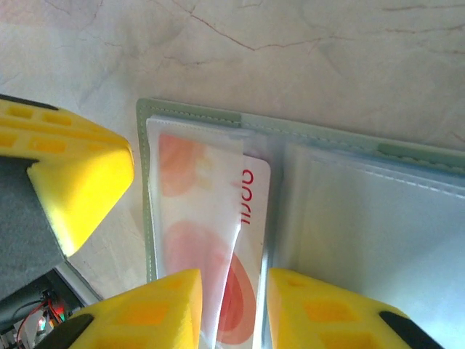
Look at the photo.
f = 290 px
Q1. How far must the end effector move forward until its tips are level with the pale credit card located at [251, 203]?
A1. Along the gripper's pointing direction, the pale credit card located at [251, 203] lies ahead of the fingertips by 1.4 centimeters.

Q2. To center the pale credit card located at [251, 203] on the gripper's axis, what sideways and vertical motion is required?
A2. The in-plane displacement from the gripper axis to the pale credit card located at [251, 203] amounts to 0.6 centimeters to the right and 2.1 centimeters up.

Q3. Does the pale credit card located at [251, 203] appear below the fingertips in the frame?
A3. No.

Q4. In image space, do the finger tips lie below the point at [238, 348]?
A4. No.

